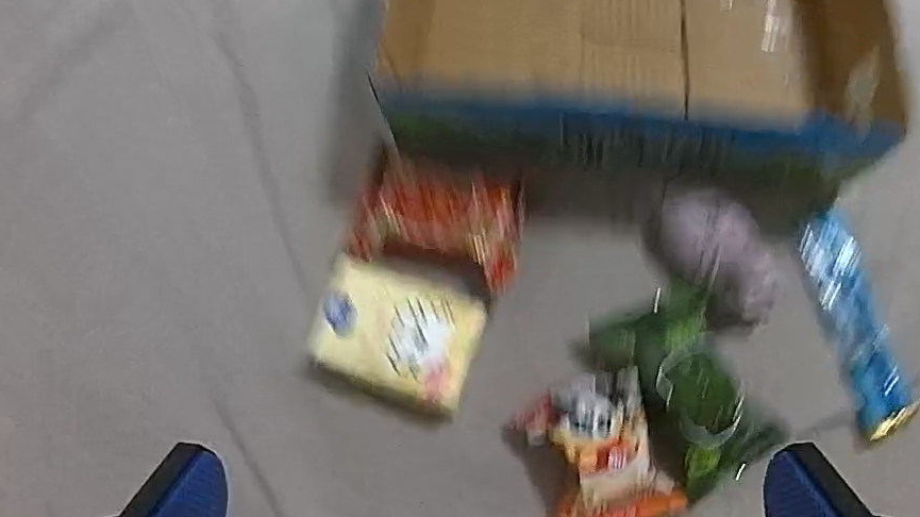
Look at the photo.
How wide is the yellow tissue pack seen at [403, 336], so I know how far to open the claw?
roughly 9.2 centimeters
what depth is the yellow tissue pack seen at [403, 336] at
roughly 35.9 centimeters
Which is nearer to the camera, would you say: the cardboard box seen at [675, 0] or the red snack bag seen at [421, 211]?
the red snack bag
